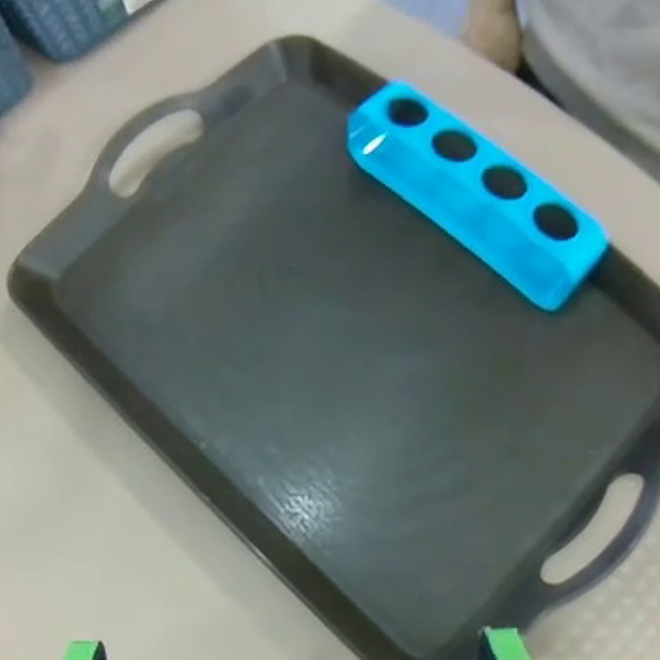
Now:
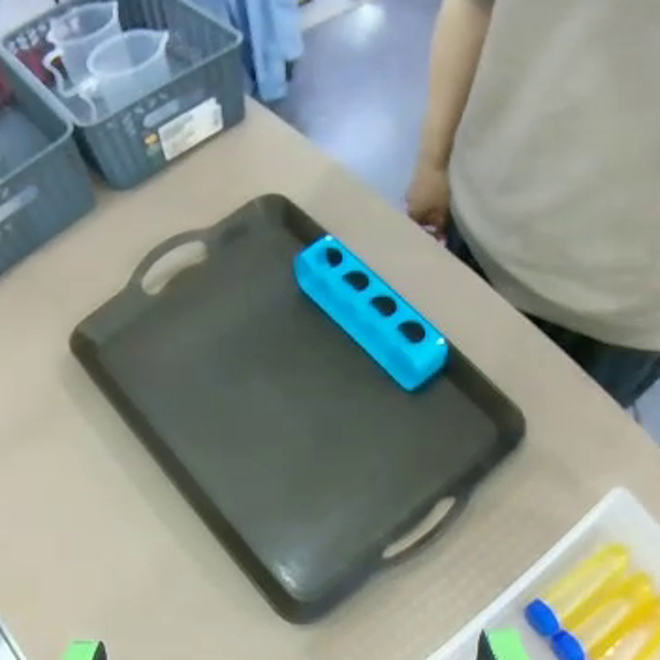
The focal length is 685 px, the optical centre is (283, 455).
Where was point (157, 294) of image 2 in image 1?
[133, 195]
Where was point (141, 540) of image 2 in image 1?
[159, 585]
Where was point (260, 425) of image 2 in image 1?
[324, 384]
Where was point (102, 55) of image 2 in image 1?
out of view
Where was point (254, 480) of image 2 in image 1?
[327, 474]
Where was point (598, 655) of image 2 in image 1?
out of view
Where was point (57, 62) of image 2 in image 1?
out of view
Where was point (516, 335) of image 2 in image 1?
out of view
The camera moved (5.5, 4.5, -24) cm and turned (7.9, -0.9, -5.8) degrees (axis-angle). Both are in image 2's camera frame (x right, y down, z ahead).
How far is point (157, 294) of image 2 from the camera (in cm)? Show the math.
Match in image 1: (133, 195)
Lens distortion: too large to triangulate
Depth ≈ 71.8 cm
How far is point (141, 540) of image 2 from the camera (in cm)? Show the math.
Match in image 1: (159, 585)
Lens distortion: small
Without the rotation = (159, 585) rotated by (-7.9, 0.9, 5.8) degrees = (148, 672)
Disparity in y = 672 - 540 = 132 px
Pixels from centre = 672 - 455 = 217 px
Depth = (focal length * move down - pixels from centre * move ahead) / disparity = (685 * 4.5 - 217 * (-24)) / 132 = (3082.5 - (-5208)) / 132 = 8290.5 / 132 = 62.8 cm
